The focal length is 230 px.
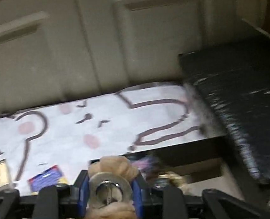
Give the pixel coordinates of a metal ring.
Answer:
[109,191]

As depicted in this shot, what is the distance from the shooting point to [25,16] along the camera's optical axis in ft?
1.40

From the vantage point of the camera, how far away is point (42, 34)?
0.46 meters

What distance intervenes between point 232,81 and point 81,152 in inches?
12.00

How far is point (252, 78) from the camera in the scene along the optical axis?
0.39 meters

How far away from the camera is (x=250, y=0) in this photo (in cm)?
46.9

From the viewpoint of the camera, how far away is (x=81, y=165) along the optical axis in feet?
1.29

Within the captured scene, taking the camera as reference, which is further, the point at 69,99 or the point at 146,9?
the point at 69,99

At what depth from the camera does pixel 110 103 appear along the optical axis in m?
0.52

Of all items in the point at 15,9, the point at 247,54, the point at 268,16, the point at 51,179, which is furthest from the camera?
the point at 268,16

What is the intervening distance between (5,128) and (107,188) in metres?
0.49

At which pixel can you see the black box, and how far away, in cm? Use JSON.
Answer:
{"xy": [196, 155], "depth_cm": 33.0}

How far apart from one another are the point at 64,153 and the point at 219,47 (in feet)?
1.32

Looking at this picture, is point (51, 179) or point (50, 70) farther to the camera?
point (50, 70)

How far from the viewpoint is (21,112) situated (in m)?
0.55

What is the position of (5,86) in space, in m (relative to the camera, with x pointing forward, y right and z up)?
(0.517, -0.320, 0.060)

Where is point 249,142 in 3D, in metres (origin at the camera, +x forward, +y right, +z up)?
(0.297, 0.160, -0.043)

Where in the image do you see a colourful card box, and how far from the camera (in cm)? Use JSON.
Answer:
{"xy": [48, 178], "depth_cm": 35.2}

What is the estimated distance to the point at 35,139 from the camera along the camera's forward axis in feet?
1.52

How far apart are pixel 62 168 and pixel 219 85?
0.31m

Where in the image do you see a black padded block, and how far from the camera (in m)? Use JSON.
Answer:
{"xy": [265, 101], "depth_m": 0.342}
